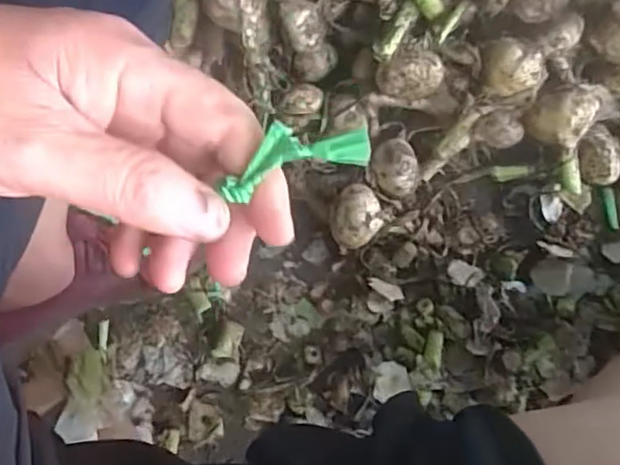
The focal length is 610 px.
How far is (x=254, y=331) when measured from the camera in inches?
21.93

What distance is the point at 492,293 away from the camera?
0.529m

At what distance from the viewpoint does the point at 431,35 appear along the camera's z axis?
531 mm

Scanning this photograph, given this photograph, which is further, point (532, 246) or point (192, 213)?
point (532, 246)

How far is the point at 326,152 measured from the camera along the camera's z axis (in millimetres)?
185

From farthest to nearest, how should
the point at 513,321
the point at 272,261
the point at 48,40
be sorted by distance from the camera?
the point at 272,261 → the point at 513,321 → the point at 48,40

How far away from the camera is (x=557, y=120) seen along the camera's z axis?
539mm

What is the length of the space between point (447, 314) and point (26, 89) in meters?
0.435

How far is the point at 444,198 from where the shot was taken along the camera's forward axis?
1.925ft

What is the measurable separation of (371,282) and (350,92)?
18.3cm

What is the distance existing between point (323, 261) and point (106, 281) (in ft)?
0.640

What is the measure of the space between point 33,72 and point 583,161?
508 millimetres

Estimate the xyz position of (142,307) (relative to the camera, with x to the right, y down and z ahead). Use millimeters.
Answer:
(-154, 69, 563)

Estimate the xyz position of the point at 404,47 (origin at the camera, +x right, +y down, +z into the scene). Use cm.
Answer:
(8.2, -16.1, 53.4)

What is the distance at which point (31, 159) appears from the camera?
16.1 cm

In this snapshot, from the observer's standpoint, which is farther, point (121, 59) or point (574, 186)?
point (574, 186)

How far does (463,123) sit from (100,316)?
376 mm

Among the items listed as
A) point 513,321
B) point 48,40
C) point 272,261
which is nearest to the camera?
point 48,40

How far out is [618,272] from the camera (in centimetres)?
55.2

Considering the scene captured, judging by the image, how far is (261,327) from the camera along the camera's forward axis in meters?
0.559

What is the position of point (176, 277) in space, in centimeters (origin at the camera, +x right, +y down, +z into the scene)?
(-4.5, 1.5, 20.8)

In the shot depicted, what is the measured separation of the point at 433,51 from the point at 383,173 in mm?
115

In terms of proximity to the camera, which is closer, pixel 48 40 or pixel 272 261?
pixel 48 40
